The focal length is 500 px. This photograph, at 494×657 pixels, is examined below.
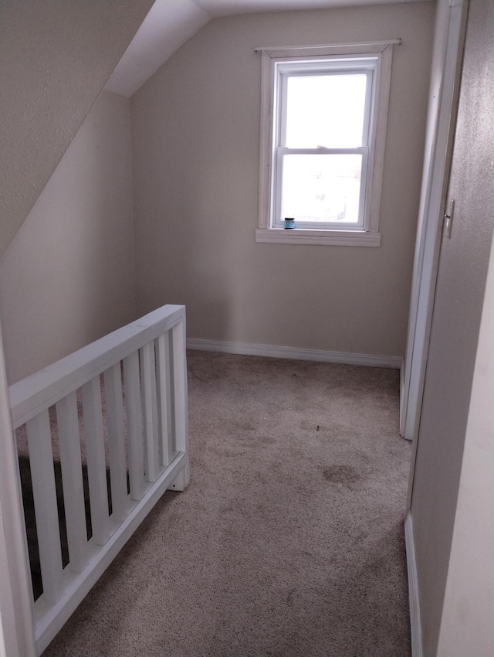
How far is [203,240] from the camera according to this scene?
3768 mm

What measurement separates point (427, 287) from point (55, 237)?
216 cm

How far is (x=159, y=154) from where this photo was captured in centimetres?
371

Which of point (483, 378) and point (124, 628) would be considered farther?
point (124, 628)

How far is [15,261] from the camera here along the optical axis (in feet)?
9.01

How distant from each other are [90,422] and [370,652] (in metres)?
1.00

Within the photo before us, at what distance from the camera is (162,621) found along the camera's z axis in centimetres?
145

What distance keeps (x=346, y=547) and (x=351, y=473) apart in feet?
1.65

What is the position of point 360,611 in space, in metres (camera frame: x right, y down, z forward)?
(0.34, 0.84, 1.49)

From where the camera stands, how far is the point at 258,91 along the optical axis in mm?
3424

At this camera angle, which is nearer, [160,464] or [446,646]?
[446,646]

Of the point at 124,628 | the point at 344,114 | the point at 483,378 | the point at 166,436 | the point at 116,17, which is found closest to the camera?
the point at 483,378

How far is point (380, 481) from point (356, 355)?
1.57 meters

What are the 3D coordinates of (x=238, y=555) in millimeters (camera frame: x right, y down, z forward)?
(-30, 778, 1719)

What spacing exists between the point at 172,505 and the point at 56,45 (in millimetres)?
1613

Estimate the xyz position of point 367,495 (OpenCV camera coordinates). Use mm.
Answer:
(502, 694, 2078)

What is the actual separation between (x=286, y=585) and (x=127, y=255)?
285 cm

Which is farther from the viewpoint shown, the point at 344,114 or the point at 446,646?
the point at 344,114

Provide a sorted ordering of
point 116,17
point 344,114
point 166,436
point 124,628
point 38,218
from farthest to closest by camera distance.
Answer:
point 344,114, point 38,218, point 166,436, point 124,628, point 116,17

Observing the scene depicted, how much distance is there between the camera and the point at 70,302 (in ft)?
10.6

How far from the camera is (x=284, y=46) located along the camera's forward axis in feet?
10.8

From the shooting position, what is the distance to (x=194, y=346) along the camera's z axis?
157 inches

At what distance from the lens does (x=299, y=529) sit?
186cm
